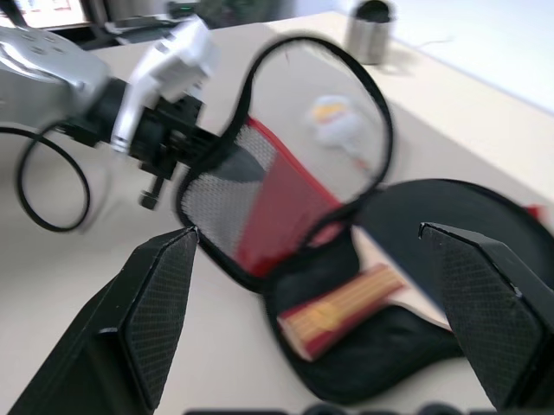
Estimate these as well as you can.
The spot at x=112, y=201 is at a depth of 0.35 m.
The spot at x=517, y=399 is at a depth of 0.06 m.
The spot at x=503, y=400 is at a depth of 0.07 m.
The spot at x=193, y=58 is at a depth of 0.23 m.
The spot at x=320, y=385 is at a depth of 0.23 m.
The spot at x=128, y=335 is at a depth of 0.06 m.
